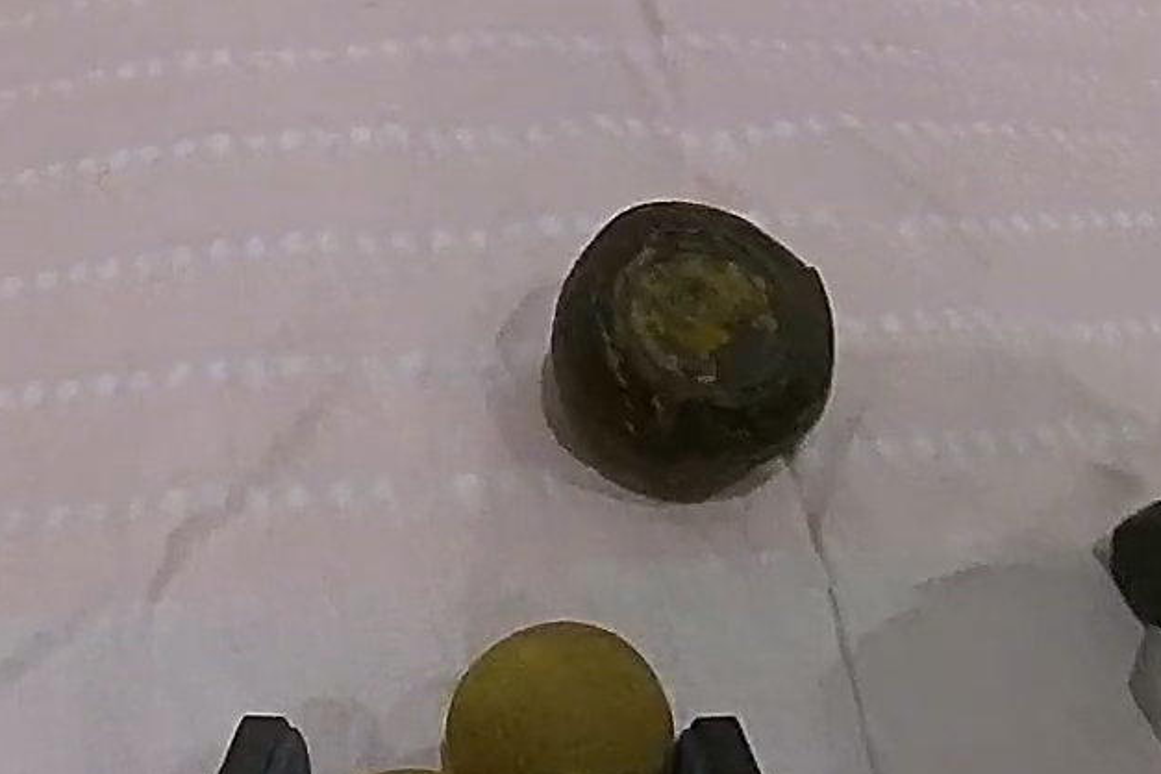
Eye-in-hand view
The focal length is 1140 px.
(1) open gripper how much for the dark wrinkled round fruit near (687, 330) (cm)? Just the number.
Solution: 3.6
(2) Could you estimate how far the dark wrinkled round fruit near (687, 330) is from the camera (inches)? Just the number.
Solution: 5.4
